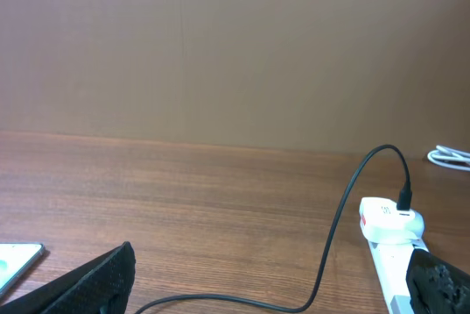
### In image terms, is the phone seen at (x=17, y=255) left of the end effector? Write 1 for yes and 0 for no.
1

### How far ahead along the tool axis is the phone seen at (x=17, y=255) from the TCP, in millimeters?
Looks like 168 millimeters.

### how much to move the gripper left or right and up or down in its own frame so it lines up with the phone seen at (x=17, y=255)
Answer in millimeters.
Go 288 millimeters left and 161 millimeters down.

